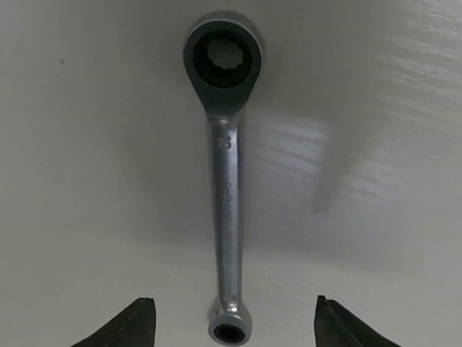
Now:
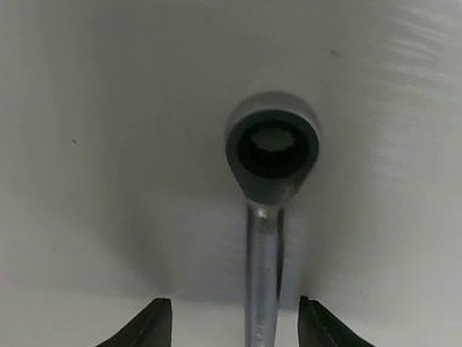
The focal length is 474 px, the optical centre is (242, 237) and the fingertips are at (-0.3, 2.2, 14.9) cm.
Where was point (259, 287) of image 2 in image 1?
[226, 204]
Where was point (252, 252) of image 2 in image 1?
[218, 167]
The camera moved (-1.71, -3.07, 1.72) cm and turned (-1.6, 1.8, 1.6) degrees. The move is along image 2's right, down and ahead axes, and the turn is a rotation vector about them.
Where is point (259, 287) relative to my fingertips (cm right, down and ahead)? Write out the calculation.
Same point in image 1: (226, 204)
Lens distortion: small
Without the rotation = (226, 204) rotated by (1.6, -1.8, -1.6) degrees = (210, 191)
Shift in y = 191 - 287 = -96 px
Pixels from centre = 191 - 237 = -46 px
Depth = (focal length × move down - pixels from centre × move ahead) / shift = (474 × (-3.07) - (-46) × 1.72) / (-96) = (-1455.18 - (-79.12)) / (-96) = -1376.06 / (-96) = 14.3 cm
Right of the camera = (x - centre x) × depth / focal length = (259 - 242) × 14.3 / 474 = 0.5 cm
Down from the camera = (y - centre y) × depth / focal length = (287 - 237) × 14.3 / 474 = 1.5 cm
Offset = (right, down, depth) - fingertips = (0.5, 1.5, 14.3) - (-0.3, 2.2, 14.9) = (0.8, -0.7, -0.6) cm
Would the fingertips close on that exact spot? yes
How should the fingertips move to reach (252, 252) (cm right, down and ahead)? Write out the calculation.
Same point in image 1: (218, 167)
Lens distortion: small
Without the rotation = (218, 167) rotated by (1.6, -1.8, -1.6) degrees = (201, 154)
Shift in y = 154 - 252 = -98 px
Pixels from centre = 154 - 237 = -83 px
Depth = (focal length × move down - pixels from centre × move ahead) / shift = (474 × (-3.07) - (-83) × 1.72) / (-98) = (-1455.18 - (-142.76)) / (-98) = -1312.42 / (-98) = 13.4 cm
Right of the camera = (x - centre x) × depth / focal length = (252 - 242) × 13.4 / 474 = 0.3 cm
Down from the camera = (y - centre y) × depth / focal length = (252 - 237) × 13.4 / 474 = 0.4 cm
Offset = (right, down, depth) - fingertips = (0.3, 0.4, 13.4) - (-0.3, 2.2, 14.9) = (0.6, -1.8, -1.5) cm
Would the fingertips close on that exact spot? no
